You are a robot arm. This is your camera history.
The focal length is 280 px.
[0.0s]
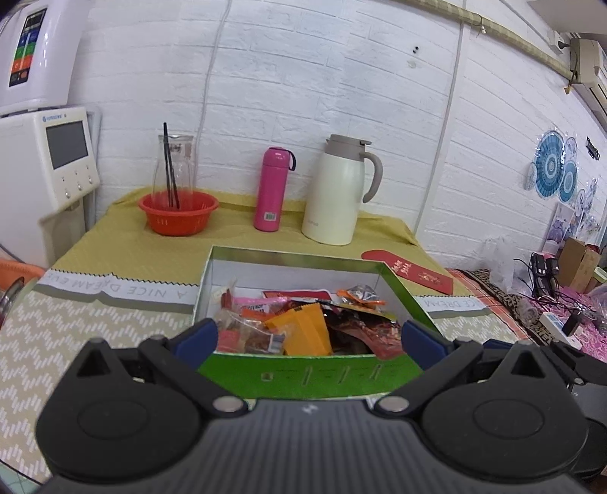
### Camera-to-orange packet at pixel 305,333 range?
About 0.296 m from the camera.

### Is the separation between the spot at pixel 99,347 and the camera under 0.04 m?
no

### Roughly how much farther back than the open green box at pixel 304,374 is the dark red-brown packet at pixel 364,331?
It's 0.051 m farther away.

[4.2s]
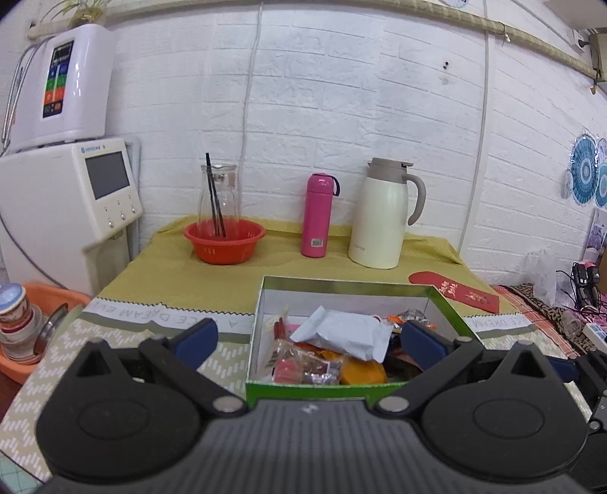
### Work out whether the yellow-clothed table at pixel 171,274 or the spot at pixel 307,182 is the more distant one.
I think the spot at pixel 307,182.

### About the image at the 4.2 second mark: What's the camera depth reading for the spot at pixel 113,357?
0.068 m from the camera.

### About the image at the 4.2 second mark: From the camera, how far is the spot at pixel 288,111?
About 0.638 m.

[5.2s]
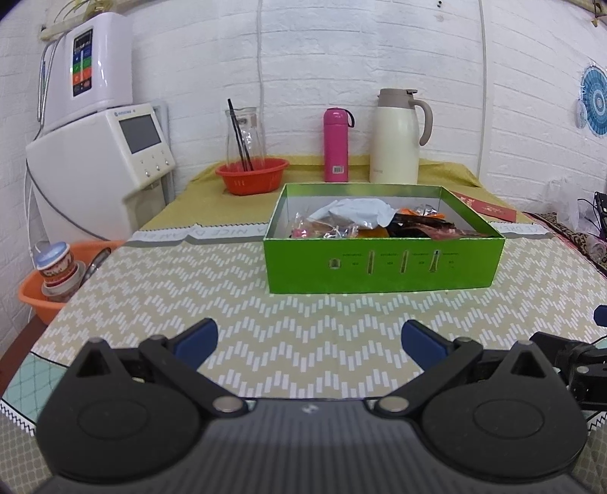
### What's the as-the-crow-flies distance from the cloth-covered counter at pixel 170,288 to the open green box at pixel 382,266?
The distance is about 0.259 m.

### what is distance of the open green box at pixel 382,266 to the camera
Estimated at 0.296 m.

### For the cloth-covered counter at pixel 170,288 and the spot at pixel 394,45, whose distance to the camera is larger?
Looks like the spot at pixel 394,45.

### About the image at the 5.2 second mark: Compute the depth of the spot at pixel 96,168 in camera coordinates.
Close to 0.524 m.

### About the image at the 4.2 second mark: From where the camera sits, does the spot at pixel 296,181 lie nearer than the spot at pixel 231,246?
no

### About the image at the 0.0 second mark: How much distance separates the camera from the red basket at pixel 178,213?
Maybe 0.507 m.

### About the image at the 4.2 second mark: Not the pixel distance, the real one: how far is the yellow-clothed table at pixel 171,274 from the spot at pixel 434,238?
Just about 0.703 m.

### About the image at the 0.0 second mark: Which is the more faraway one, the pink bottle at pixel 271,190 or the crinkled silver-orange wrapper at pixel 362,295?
The pink bottle is further.

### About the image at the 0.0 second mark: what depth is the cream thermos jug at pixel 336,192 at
Looks like 0.642 m.

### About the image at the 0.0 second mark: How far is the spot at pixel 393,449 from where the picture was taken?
0.045 m from the camera.

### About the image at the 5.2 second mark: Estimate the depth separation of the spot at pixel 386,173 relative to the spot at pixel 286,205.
About 0.222 m.

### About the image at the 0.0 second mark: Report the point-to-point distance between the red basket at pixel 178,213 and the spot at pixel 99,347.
approx 0.488 m

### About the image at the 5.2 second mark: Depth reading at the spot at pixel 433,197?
I'd say 0.465 m.

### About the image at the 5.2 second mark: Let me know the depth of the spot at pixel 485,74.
About 0.622 m from the camera.

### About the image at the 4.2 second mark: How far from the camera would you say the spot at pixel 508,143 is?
About 0.701 m from the camera.

